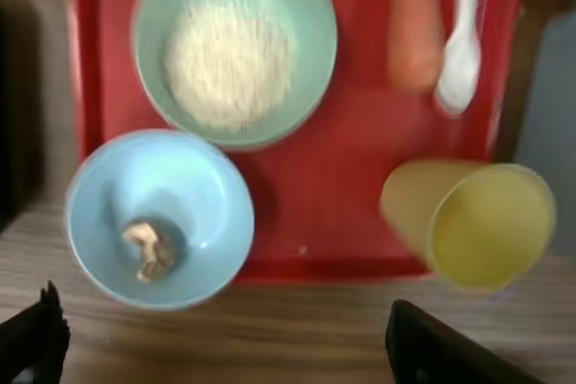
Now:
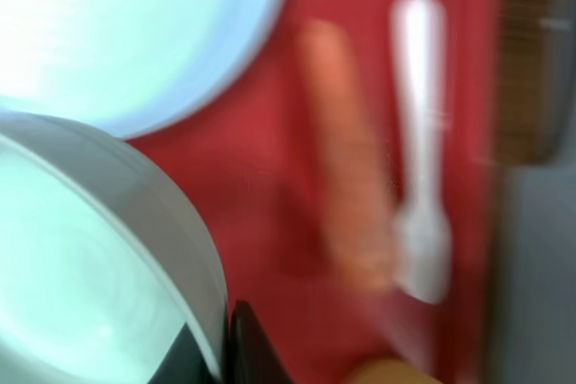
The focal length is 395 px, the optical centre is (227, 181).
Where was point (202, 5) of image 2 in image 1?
out of view
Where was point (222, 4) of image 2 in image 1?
out of view
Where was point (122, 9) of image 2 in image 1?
out of view
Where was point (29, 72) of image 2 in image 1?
out of view
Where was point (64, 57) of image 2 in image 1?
out of view
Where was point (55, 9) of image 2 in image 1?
out of view
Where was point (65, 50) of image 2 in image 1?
out of view
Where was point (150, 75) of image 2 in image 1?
out of view
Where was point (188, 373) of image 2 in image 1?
on the gripper
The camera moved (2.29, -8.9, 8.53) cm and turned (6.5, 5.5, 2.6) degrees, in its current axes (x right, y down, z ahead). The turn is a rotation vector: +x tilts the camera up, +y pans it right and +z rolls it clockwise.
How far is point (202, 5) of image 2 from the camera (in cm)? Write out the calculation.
Same point in image 1: out of view, so can't triangulate
Depth by eye ≈ 17.9 cm
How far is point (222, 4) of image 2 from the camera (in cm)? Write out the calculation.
Same point in image 1: out of view, so can't triangulate
Depth by eye ≈ 17.8 cm
